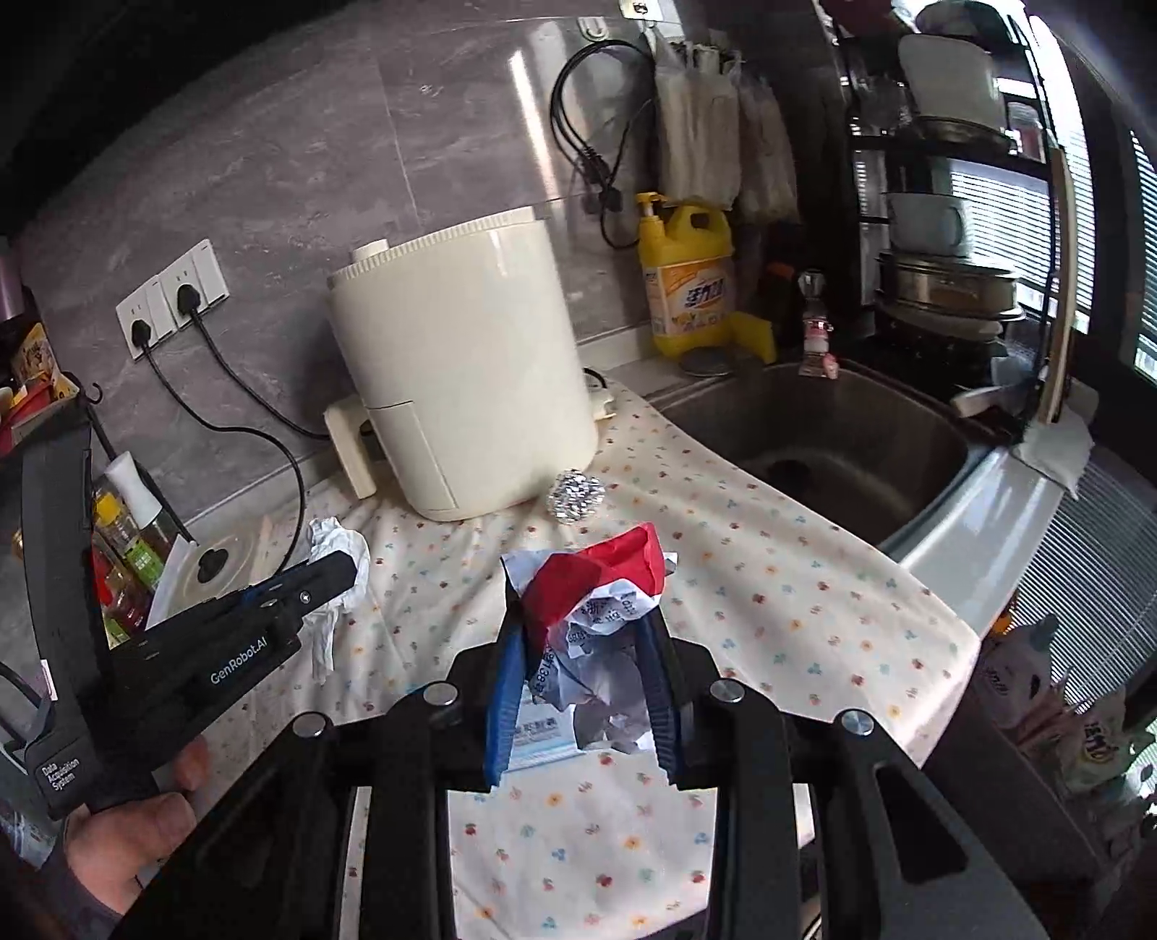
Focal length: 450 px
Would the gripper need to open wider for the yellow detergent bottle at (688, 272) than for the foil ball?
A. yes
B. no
A
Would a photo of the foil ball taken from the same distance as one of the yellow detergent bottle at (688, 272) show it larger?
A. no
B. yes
A
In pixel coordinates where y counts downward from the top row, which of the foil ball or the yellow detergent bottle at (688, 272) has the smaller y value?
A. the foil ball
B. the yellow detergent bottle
B
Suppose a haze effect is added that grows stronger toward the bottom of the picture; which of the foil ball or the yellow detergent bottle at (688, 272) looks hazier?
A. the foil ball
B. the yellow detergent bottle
A
